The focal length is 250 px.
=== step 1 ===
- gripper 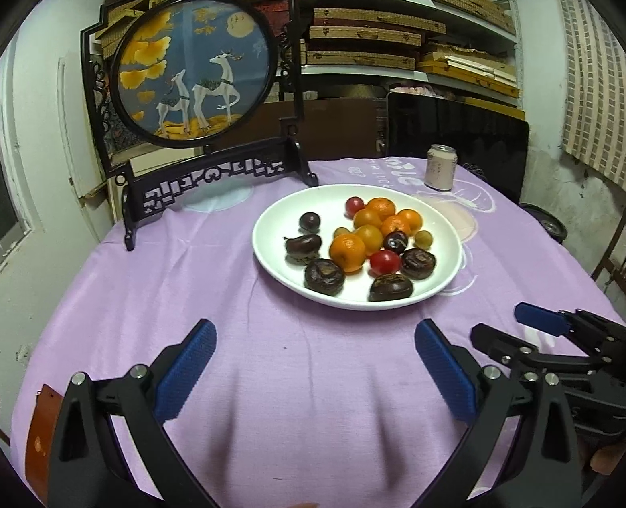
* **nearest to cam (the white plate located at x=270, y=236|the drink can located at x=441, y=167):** the white plate
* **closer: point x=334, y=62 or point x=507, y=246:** point x=507, y=246
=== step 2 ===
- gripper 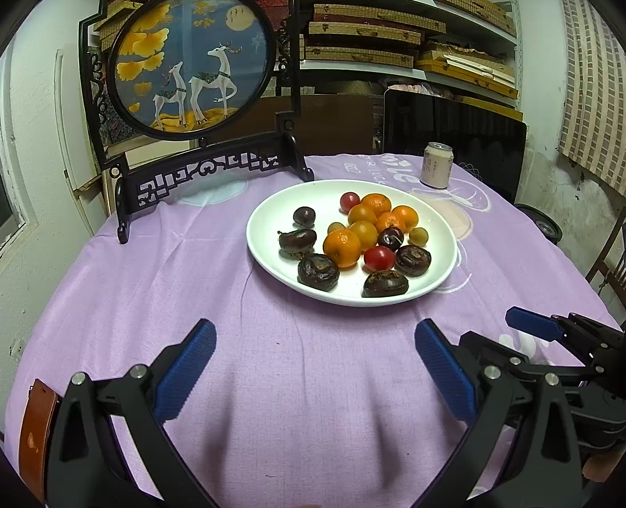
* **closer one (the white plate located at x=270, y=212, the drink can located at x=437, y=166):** the white plate
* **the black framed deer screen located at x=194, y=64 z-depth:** 29 centimeters
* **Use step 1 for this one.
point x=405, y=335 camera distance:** 21 centimeters
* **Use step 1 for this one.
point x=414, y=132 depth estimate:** 97 centimeters
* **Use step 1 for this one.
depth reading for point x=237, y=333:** 21 centimeters
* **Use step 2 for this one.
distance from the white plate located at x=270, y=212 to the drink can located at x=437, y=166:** 35 centimeters
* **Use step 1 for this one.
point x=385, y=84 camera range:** 102 centimeters
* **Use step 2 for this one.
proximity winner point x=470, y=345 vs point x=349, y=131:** point x=470, y=345
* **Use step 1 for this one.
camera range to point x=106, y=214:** 105 centimeters
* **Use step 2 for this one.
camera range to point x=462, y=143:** 100 centimeters
